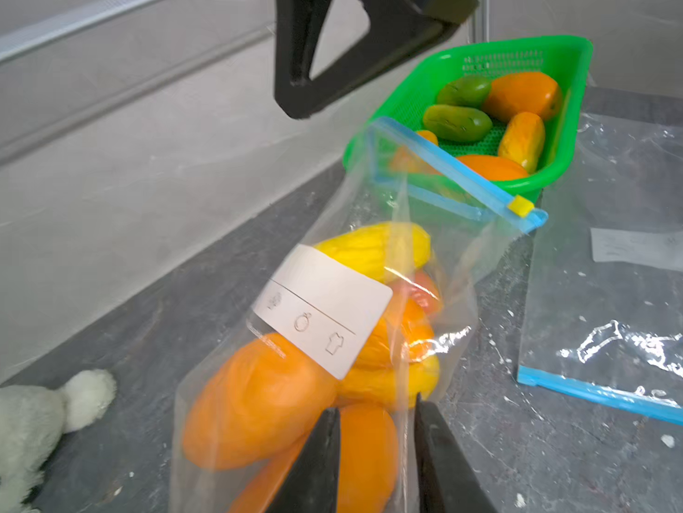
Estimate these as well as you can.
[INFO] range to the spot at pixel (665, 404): 21 cm
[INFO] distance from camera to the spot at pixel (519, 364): 26 cm
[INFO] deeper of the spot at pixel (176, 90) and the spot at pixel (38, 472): the spot at pixel (176, 90)
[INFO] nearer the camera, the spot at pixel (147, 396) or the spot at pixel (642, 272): the spot at pixel (642, 272)
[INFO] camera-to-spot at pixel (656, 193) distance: 32 cm
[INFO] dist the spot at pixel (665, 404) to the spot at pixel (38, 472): 58 cm
